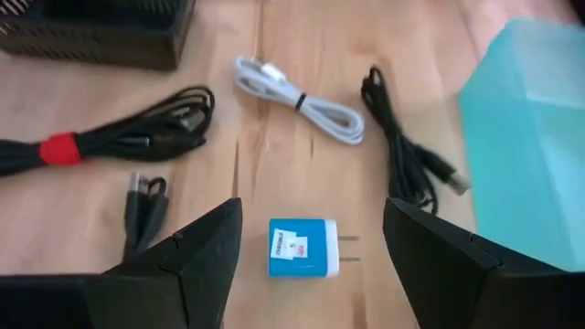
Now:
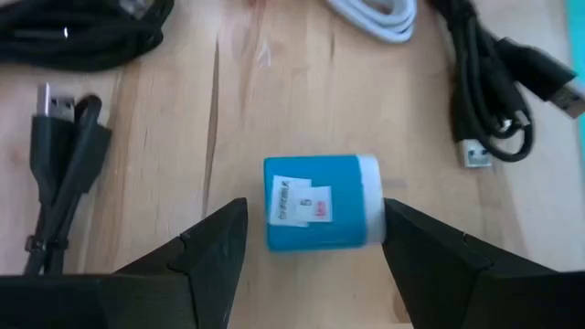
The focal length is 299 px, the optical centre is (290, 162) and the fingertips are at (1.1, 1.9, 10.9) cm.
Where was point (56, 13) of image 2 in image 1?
[143, 128]
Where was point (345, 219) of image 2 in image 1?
[315, 257]
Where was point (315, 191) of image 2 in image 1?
[298, 239]
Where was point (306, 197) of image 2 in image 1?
[293, 242]
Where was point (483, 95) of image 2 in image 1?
[406, 180]
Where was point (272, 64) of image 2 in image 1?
[273, 156]
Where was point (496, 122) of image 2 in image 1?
[415, 197]
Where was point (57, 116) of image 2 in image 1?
[140, 191]
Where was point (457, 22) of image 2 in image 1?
[389, 134]
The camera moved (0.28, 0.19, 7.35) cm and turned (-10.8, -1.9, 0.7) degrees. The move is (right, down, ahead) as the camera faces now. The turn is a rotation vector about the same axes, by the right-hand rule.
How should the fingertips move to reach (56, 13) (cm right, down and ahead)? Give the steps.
Same point in image 1: (143, 128)
Lens distortion: small
Corrected for the turn = (143, 128) rotated by (10.8, 1.9, -0.7) degrees = (149, 72)
Shift in x = 149 - 56 = 93 px
Pixels from centre = 149 - 290 = -141 px
Depth = (focal length · move right - pixels from centre · move ahead) / shift = (299 · 0.28 - (-141) · 7.35) / 93 = (83.72 - (-1036.35)) / 93 = 1120.07 / 93 = 12.0 cm
Right of the camera ≈ -9.6 cm
Down from the camera ≈ -6.1 cm
Offset = (right, down, depth) - fingertips = (-9.6, -6.1, 12.0) - (1.1, 1.9, 10.9) = (-10.7, -8.0, 1.1) cm
Would closing now pinch that exact spot? no
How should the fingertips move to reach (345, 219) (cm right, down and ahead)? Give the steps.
Same point in image 1: (315, 257)
Lens distortion: small
Corrected for the turn = (315, 257) rotated by (10.8, 1.9, -0.7) degrees = (325, 198)
Shift in y = 198 - 219 = -21 px
Pixels from centre = 198 - 162 = 36 px
Depth = (focal length · move down - pixels from centre · move ahead) / shift = (299 · 0.19 - 36 · 7.35) / (-21) = (56.81 - 264.6) / (-21) = -207.79 / (-21) = 9.9 cm
Right of the camera = (x - centre x) · depth / focal length = (345 - 290) · 9.9 / 299 = 1.8 cm
Down from the camera = (y - centre y) · depth / focal length = (219 - 162) · 9.9 / 299 = 1.9 cm
Offset = (right, down, depth) - fingertips = (1.8, 1.9, 9.9) - (1.1, 1.9, 10.9) = (0.7, 0.0, -1.0) cm
Would closing now pinch that exact spot? yes
